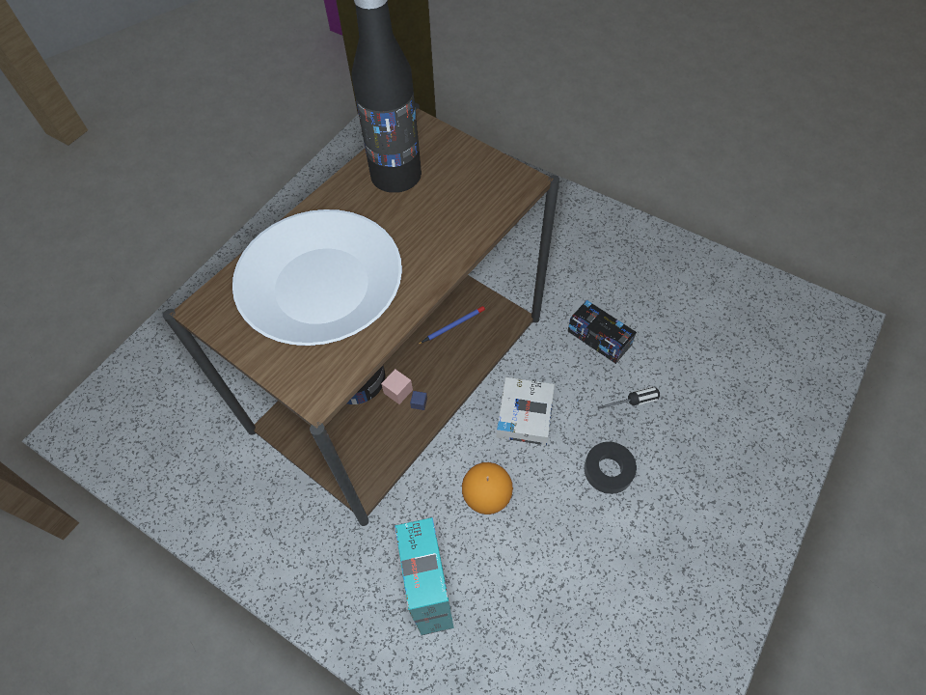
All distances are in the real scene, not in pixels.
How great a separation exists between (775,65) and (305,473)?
2.717 m

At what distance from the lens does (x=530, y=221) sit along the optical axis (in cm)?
113.2

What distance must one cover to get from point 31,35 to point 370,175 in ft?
9.290

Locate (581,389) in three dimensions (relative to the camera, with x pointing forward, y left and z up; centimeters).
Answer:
(96.6, -17.1, -6.1)

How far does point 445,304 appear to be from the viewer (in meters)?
1.036

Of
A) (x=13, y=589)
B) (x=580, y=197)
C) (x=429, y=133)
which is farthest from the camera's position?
(x=13, y=589)

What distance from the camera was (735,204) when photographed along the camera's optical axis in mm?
2361

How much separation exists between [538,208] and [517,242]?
8.6 cm

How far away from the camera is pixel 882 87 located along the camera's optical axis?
2661mm

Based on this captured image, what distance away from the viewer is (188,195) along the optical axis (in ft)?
7.987

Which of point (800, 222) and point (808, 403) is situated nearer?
point (808, 403)

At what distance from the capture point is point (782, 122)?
2.570m

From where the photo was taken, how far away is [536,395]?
930 mm

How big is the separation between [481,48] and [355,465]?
241.4 centimetres

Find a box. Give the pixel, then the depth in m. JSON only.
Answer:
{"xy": [601, 331], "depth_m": 0.969}

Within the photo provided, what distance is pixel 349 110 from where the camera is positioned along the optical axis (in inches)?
104.46

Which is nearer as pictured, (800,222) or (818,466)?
(818,466)

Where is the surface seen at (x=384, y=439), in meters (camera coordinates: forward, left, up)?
(0.922, 0.109, -0.127)
